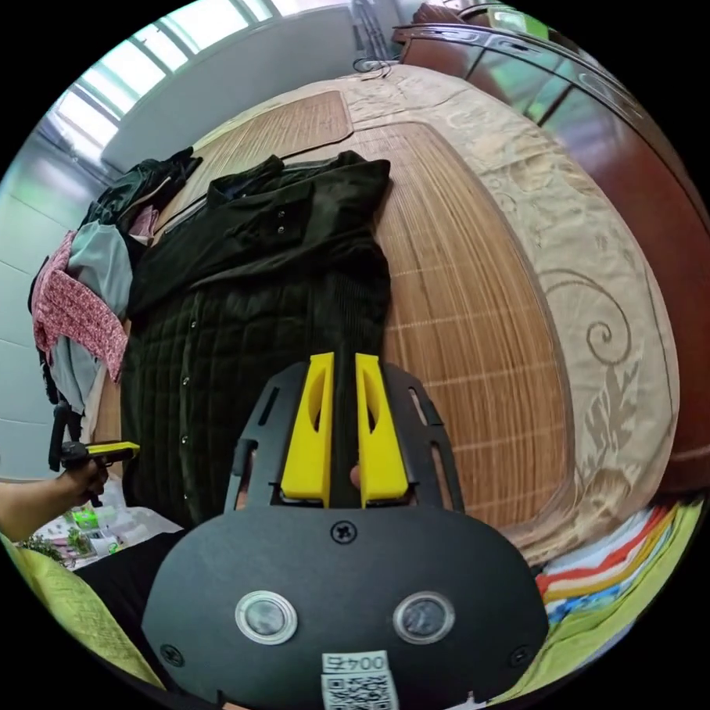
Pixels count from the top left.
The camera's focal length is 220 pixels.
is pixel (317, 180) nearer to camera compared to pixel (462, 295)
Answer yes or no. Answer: No
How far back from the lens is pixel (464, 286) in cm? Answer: 24 cm
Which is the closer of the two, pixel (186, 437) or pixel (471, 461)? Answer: Pixel (471, 461)
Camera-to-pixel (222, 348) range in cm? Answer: 28 cm
